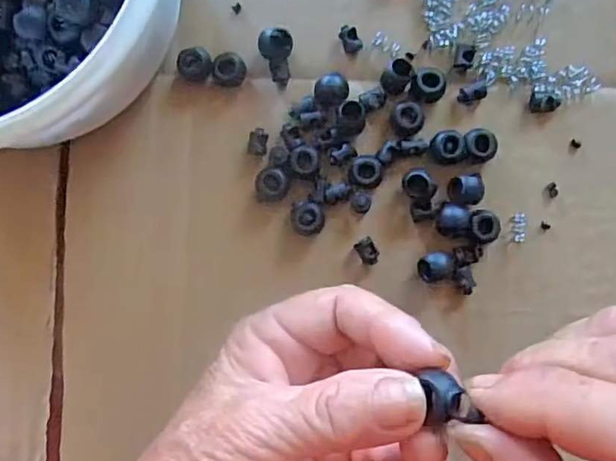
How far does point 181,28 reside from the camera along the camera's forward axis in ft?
0.874

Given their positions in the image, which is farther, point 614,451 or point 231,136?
point 231,136

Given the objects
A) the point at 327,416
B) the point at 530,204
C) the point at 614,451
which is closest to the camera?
the point at 614,451

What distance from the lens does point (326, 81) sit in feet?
0.860

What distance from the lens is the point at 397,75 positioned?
0.260 m

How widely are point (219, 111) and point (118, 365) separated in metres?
0.129

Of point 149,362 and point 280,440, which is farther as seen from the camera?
point 149,362

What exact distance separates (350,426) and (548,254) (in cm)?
14.7

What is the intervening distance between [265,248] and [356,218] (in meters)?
0.044

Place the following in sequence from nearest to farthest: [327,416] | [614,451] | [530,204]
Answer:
[614,451]
[327,416]
[530,204]

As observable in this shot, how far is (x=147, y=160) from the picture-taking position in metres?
0.274

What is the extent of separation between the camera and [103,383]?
27.7 cm

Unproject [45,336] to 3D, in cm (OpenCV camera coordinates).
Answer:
(-12.6, 5.1, 27.8)

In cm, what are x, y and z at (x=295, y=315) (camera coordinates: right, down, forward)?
(-0.5, 3.0, 20.6)

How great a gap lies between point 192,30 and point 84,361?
164 mm

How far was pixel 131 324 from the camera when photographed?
277mm

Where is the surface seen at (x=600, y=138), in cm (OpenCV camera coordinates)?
(13.3, -4.2, 26.3)

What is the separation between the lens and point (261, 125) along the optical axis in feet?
0.882

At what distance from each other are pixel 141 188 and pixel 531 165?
182 mm

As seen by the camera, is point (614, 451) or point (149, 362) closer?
point (614, 451)

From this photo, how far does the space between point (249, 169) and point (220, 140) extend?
0.064 feet

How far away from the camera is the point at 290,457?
174mm

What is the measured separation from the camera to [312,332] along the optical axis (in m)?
0.203
